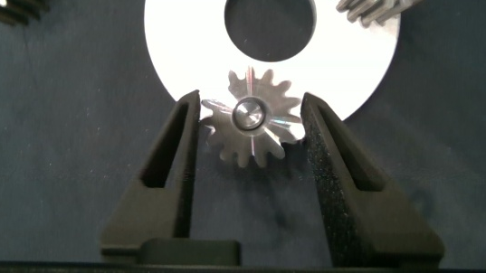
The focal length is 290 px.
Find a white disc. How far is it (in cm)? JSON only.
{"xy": [338, 69], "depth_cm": 15.9}
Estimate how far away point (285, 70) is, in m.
0.160
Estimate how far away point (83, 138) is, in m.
0.171
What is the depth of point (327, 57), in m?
0.159
